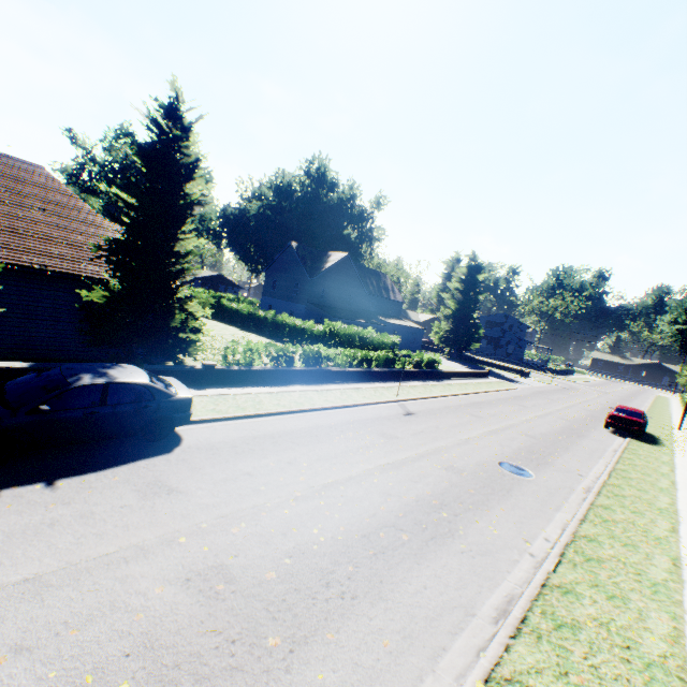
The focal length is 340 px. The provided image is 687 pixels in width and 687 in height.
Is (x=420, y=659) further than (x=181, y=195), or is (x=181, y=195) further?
(x=181, y=195)

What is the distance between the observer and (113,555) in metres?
5.16

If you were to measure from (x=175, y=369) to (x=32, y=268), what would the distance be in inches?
244

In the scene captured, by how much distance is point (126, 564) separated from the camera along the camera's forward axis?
16.6 feet

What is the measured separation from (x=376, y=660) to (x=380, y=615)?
26.8 inches

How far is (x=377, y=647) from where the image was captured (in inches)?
180

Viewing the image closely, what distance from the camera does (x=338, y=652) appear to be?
442 centimetres

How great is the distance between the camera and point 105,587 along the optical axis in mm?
4629

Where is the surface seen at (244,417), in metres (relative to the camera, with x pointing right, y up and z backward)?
(-3.35, -2.48, -11.60)

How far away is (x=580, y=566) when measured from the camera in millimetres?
7066

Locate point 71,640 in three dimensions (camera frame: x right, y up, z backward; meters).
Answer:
(-3.11, -3.39, -3.92)

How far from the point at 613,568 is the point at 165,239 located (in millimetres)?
16294

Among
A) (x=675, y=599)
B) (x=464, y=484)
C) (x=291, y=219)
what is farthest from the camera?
(x=291, y=219)

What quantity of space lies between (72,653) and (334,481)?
18.3ft

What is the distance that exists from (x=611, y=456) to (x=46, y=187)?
93.5ft

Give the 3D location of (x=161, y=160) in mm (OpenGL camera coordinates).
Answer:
(-6294, 6331, -11883)

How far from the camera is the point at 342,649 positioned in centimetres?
446

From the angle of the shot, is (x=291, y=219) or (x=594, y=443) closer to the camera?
(x=594, y=443)

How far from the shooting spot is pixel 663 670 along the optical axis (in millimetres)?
5004

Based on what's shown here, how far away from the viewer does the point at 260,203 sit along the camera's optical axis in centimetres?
5266

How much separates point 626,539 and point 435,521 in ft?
16.6

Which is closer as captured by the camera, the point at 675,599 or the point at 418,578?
the point at 418,578

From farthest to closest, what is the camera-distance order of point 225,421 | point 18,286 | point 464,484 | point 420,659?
1. point 18,286
2. point 225,421
3. point 464,484
4. point 420,659
